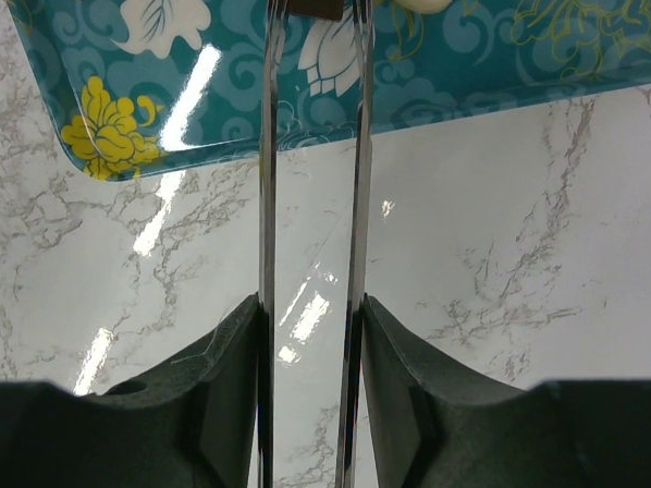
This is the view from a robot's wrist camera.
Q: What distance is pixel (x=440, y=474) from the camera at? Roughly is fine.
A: 6 cm
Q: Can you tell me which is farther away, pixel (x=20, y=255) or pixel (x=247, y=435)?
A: Pixel (x=20, y=255)
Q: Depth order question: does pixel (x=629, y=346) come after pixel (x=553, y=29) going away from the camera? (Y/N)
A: Y
